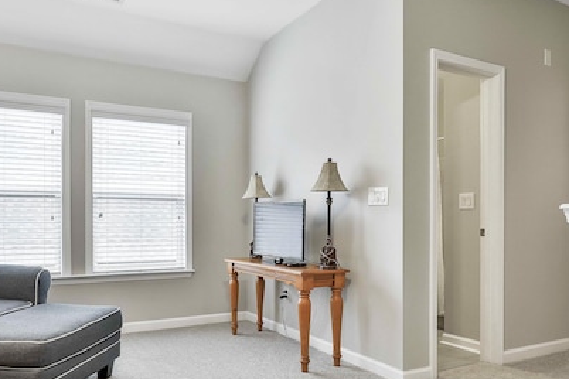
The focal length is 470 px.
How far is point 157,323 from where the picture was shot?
13.5 ft

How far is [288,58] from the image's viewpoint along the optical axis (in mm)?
4246

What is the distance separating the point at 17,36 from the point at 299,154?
8.13 ft

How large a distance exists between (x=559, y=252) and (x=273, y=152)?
2.43 metres

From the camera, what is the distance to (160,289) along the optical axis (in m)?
4.18

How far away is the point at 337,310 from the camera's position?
10.5 ft

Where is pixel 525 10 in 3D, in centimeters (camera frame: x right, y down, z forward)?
(176, -131, 380)

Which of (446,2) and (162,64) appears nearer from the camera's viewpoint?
(446,2)

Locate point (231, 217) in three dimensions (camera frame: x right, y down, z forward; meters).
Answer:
(-0.54, 0.28, 4.64)

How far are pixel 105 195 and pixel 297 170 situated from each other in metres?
1.70

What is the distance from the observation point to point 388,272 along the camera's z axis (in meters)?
3.09

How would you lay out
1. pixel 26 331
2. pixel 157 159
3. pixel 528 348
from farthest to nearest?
pixel 157 159, pixel 528 348, pixel 26 331

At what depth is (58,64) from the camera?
385cm

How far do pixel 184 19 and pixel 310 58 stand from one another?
114 cm

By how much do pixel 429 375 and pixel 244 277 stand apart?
2111 millimetres

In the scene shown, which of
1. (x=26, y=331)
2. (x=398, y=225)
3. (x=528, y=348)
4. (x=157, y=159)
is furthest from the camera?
(x=157, y=159)

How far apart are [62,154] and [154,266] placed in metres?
1.27

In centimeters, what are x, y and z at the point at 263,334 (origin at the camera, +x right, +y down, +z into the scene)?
(-19, 129, 406)

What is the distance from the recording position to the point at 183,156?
14.5 feet

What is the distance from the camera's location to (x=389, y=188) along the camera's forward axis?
10.3ft

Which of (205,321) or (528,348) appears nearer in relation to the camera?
(528,348)

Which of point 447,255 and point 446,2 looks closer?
point 446,2

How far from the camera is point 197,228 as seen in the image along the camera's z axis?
444 centimetres
